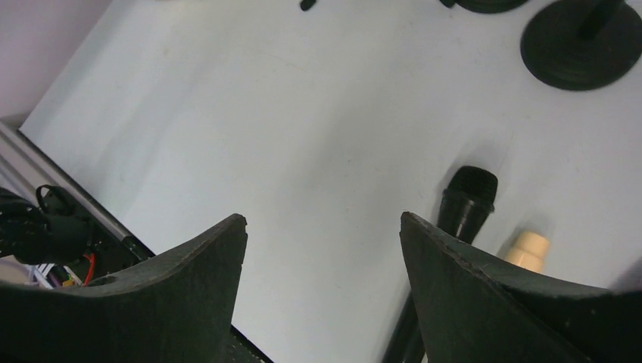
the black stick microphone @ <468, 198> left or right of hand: right
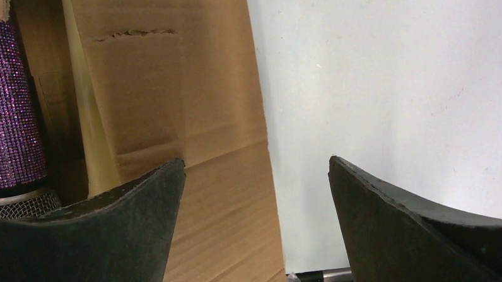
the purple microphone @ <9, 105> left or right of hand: left
